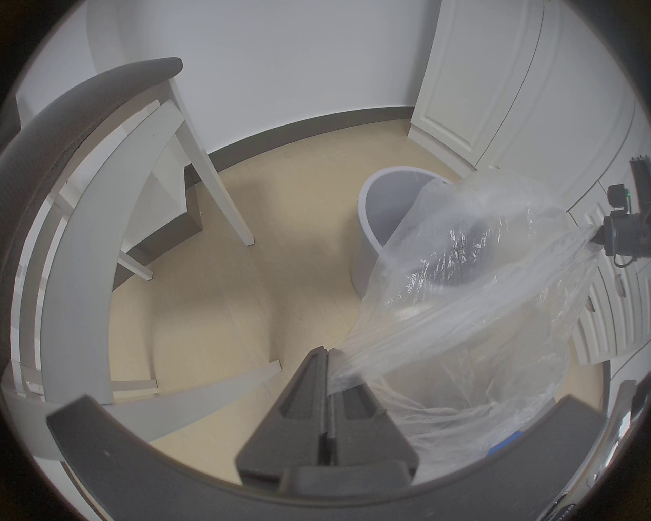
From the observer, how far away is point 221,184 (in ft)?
0.98

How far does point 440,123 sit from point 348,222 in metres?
0.69

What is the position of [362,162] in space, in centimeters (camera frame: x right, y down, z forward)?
(15.2, -40.5, 65.3)

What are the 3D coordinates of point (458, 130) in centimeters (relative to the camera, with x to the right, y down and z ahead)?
(57.8, -56.5, 53.0)

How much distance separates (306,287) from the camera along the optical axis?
16.85 inches

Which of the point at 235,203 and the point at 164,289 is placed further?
the point at 235,203

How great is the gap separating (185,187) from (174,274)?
29.0 cm

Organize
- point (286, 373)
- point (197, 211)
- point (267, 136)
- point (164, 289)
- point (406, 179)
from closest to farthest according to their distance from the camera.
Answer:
point (406, 179) → point (286, 373) → point (164, 289) → point (197, 211) → point (267, 136)

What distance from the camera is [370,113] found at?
0.77 meters

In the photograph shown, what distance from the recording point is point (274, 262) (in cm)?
45.7

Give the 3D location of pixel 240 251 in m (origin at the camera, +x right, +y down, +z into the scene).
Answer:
(-0.242, -0.029, 0.470)

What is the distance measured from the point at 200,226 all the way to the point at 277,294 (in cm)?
35.7

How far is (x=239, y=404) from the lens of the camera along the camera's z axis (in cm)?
30.2

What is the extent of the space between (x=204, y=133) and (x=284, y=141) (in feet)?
1.15

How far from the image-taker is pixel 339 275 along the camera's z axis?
0.44 m

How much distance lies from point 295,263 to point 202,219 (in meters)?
0.38

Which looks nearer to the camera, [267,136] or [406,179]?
[406,179]

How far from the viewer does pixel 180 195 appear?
42.2 centimetres

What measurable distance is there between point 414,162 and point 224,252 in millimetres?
839

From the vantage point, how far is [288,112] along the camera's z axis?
586 mm

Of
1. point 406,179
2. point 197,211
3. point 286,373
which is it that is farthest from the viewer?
point 197,211

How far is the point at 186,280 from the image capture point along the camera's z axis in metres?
0.43

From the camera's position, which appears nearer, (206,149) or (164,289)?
(164,289)
